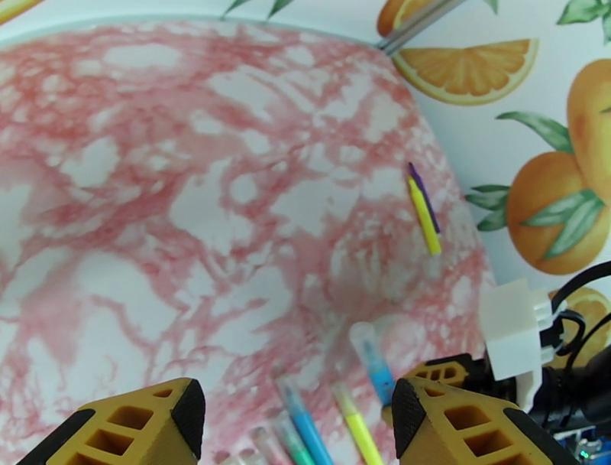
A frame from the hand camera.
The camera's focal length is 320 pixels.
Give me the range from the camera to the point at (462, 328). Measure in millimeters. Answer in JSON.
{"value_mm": 446}

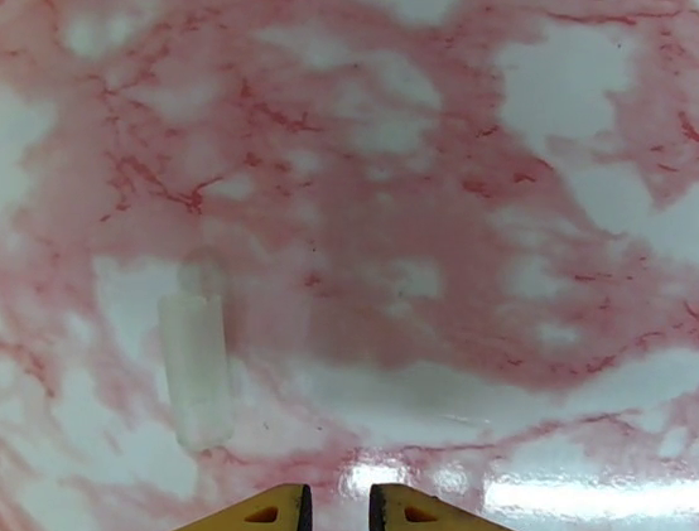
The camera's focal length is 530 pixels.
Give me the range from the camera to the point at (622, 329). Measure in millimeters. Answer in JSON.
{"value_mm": 100}

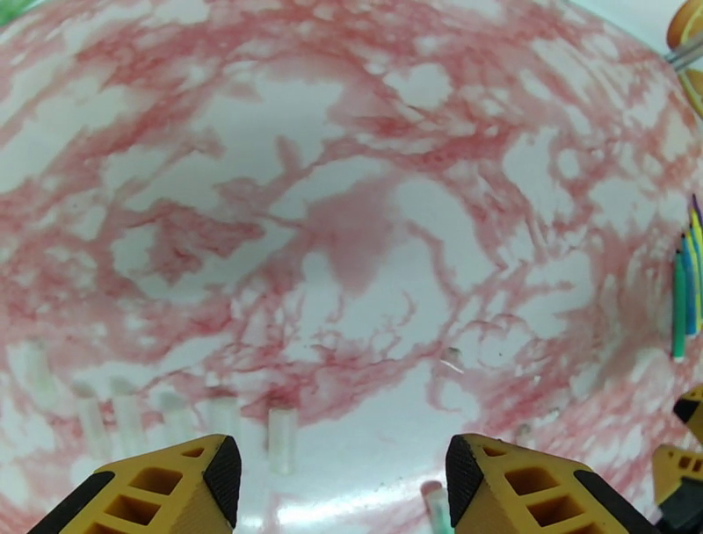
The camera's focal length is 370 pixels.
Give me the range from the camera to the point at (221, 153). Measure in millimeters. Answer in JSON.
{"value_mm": 197}

